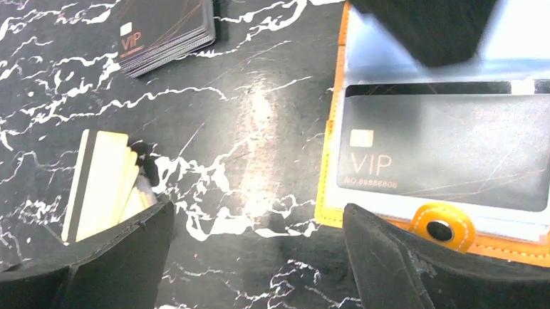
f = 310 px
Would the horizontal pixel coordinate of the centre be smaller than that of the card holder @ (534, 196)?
yes
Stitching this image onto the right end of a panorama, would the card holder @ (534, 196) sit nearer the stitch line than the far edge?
no
